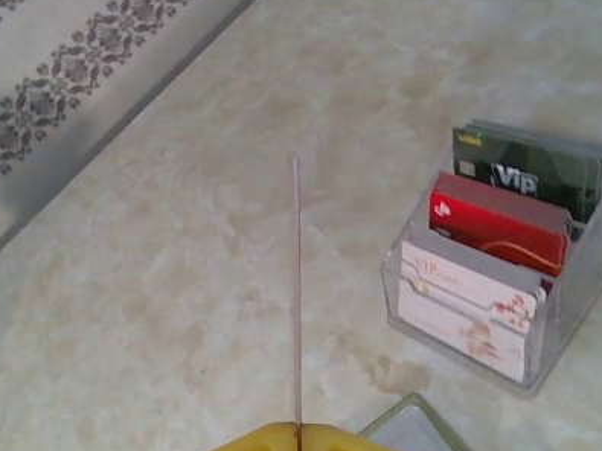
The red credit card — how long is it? 3.4 in
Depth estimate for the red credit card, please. 12.7 in
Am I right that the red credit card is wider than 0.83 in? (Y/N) Y
